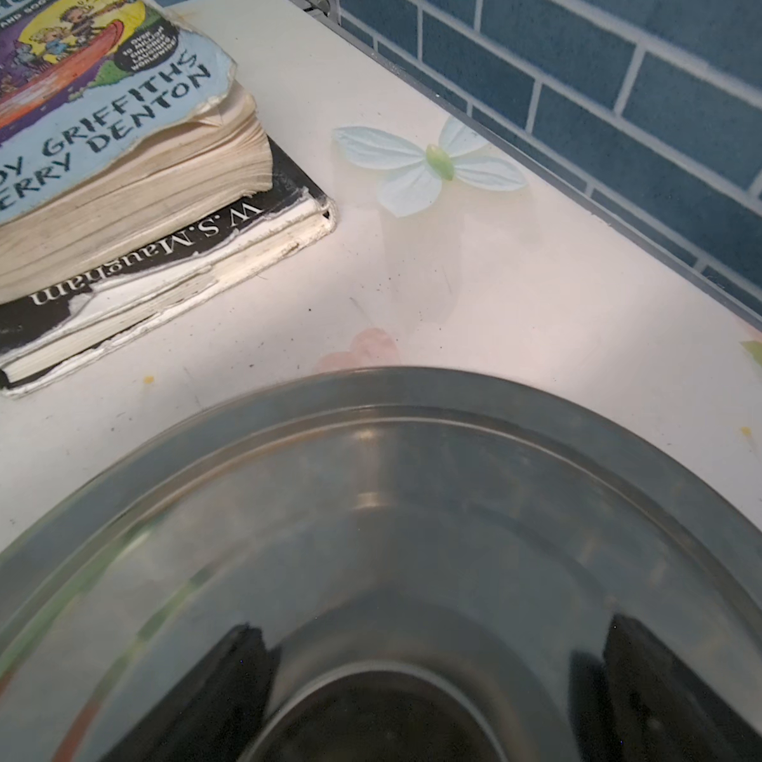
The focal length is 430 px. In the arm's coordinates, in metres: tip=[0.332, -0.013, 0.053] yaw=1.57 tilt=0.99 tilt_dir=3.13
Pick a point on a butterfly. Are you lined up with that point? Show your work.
Butterfly: pixel (411, 186)
Spot straight below the gripper: (423, 646)
Error right in the image ≈ -0.009 m
Error up in the image ≈ 0.207 m
Image right, in the arm's axes = (cos(yaw), sin(yaw)) = (cos(1.57), sin(1.57)) = (0.001, 1.000)
Image up, in the arm's axes = (-sin(yaw), cos(yaw)) = (-1.000, 0.001)
Move = error right * image right + error up * image up = -0.009 * (0.001, 1.000) + 0.207 * (-1.000, 0.001) = (-0.207, -0.009) m
Target = tip + move = (0.332, -0.013) + (-0.207, -0.009) = (0.125, -0.022) m
Length of the move = sqrt((-0.207)^2 + (-0.009)^2) = 0.207 m
Lined up (within 0.02 m)? 0.207 >= 0.02, so no
